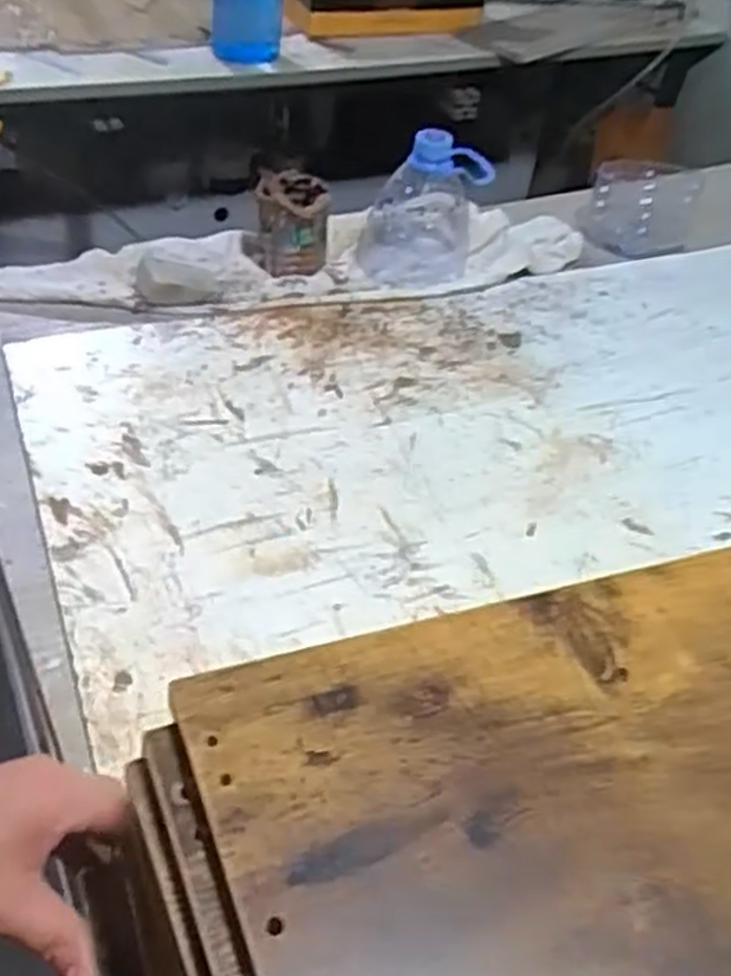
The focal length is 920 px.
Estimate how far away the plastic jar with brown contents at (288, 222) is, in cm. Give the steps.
Edges: (288, 167), (287, 276)
Real span ≈ 9.8 cm
Apparent span = √((288 − 287)² + (276 − 167)²) = 109 px
Depth = focal length × real span / apparent span = 920 × 9.8 / 109 = 82.7 cm
